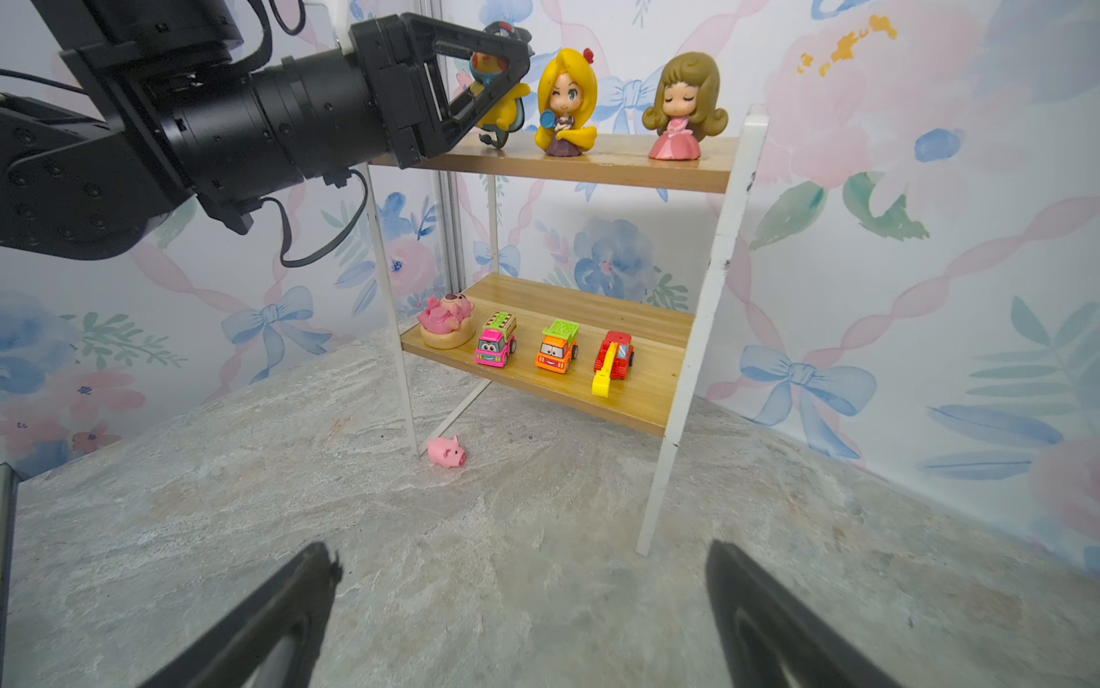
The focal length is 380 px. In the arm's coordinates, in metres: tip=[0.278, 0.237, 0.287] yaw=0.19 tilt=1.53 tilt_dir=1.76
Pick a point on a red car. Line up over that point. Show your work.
Red car: pixel (616, 337)
Going straight down, the gripper lands: below the picture
Offset right in the picture ≈ 0.091 m
Offset up in the picture ≈ 0.251 m
Picture right, in the arm's axes = (cos(yaw), sin(yaw)) = (cos(0.19), sin(0.19)) = (0.982, 0.189)
Picture up, in the arm's axes = (-sin(yaw), cos(yaw)) = (-0.189, 0.982)
Move = offset right × picture right + offset up × picture up = 0.091 × (0.982, 0.189) + 0.251 × (-0.189, 0.982) = (0.042, 0.264) m
New position = tip + move = (0.278, 0.237) + (0.042, 0.264) = (0.320, 0.501) m
Distance to move = √(0.042² + 0.264²) = 0.267 m
Lined up before moving (within 0.02 m)? 0.267 ≥ 0.02, so no
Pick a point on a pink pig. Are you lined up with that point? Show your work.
Pink pig: pixel (444, 452)
Going straight down, the gripper lands: below the picture
Offset right in the picture ≈ -0.087 m
Offset up in the picture ≈ 0.288 m
Picture right, in the arm's axes = (cos(yaw), sin(yaw)) = (cos(0.19), sin(0.19)) = (0.982, 0.189)
Picture up, in the arm's axes = (-sin(yaw), cos(yaw)) = (-0.189, 0.982)
Move = offset right × picture right + offset up × picture up = -0.087 × (0.982, 0.189) + 0.288 × (-0.189, 0.982) = (-0.140, 0.266) m
New position = tip + move = (0.278, 0.237) + (-0.140, 0.266) = (0.138, 0.503) m
Distance to move = √((-0.140)² + 0.266²) = 0.301 m
Lined up (within 0.02 m)? 0.301 ≥ 0.02, so no
